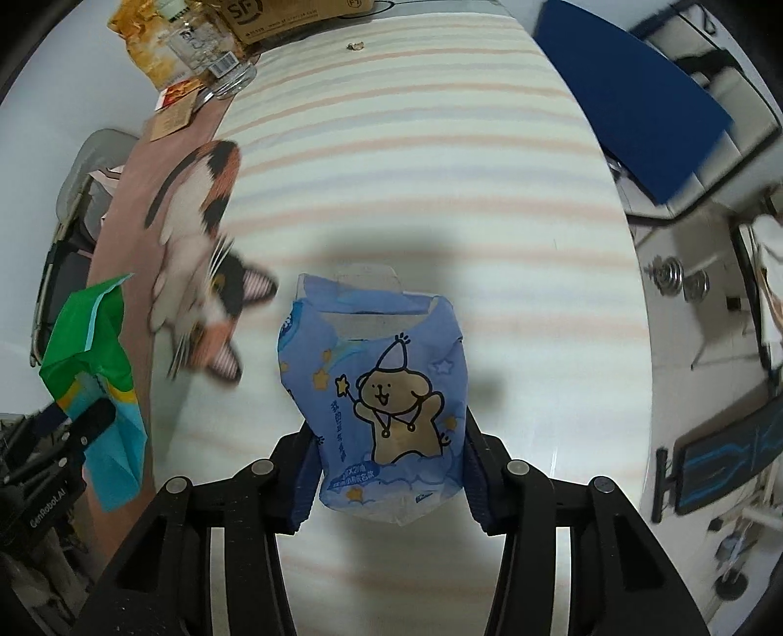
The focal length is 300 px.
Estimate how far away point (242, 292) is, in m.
0.223
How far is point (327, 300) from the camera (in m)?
0.089
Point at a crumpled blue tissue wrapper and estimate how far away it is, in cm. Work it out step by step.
Position in the image: (377, 391)
Edges: (291, 397), (467, 404)
Size in the image = √((467 - 291)² + (404 - 397)²) = 176 px
True size ≈ 5.4 cm
Depth = focal length × true size / size in the image = 300 × 5.4 / 176 = 9.2 cm
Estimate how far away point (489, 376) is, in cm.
17.7
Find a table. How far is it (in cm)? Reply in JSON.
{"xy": [440, 146], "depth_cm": 20.7}
